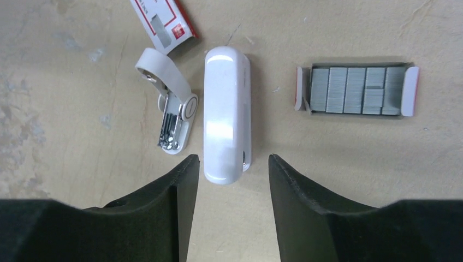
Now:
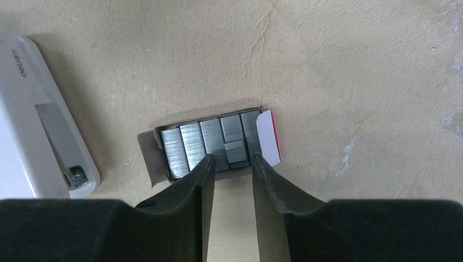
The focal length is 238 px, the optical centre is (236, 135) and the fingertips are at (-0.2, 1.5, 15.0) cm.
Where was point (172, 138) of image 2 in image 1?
[320, 77]
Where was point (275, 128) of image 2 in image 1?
[417, 87]
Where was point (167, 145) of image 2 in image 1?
[314, 82]
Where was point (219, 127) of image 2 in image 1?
[363, 76]
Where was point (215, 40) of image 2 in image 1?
[382, 0]
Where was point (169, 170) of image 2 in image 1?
[309, 102]
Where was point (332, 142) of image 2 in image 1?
out of view
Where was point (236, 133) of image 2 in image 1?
[378, 82]
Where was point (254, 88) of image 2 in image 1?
[405, 48]
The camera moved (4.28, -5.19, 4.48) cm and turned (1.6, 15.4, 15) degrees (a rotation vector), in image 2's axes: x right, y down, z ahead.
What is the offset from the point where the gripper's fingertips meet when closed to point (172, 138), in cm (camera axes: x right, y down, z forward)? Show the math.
Same point in image 1: (320, 77)
Lens distortion: small
With the camera's turn undone = (320, 77) rotated by (-1.6, -15.4, -15) degrees = (237, 76)
Disparity in x = 237 - 172 = 65 px
Pixels from centre = 237 - 236 = 1 px
Depth = (focal length × move right - pixels from centre × move ahead) / disparity = (238 × 4.28 - 1 × 4.48) / 65 = (1018.64 - 4.48) / 65 = 1014.16 / 65 = 15.6 cm
Right of the camera = (x - centre x) × depth / focal length = (172 - 236) × 15.6 / 238 = -4.2 cm
Down from the camera = (y - centre y) × depth / focal length = (138 - 135) × 15.6 / 238 = 0.2 cm
Offset = (right, down, depth) - fingertips = (-4.2, 0.2, 15.6) - (-0.2, 1.5, 15.0) = (-4.0, -1.3, 0.6) cm
Between the fingers? maybe
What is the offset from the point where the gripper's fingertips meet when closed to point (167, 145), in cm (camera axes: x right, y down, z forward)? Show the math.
Same point in image 1: (314, 82)
Lens distortion: small
With the camera's turn undone = (314, 82) rotated by (-1.6, -15.4, -15) degrees = (233, 82)
Disparity in x = 233 - 167 = 66 px
Pixels from centre = 233 - 236 = -3 px
Depth = (focal length × move right - pixels from centre × move ahead) / disparity = (238 × 4.28 - (-3) × 4.48) / 66 = (1018.64 - (-13.44)) / 66 = 1032.08 / 66 = 15.6 cm
Right of the camera = (x - centre x) × depth / focal length = (167 - 236) × 15.6 / 238 = -4.5 cm
Down from the camera = (y - centre y) × depth / focal length = (145 - 135) × 15.6 / 238 = 0.7 cm
Offset = (right, down, depth) - fingertips = (-4.5, 0.7, 15.6) - (-0.2, 1.5, 15.0) = (-4.3, -0.8, 0.6) cm
Between the fingers? maybe
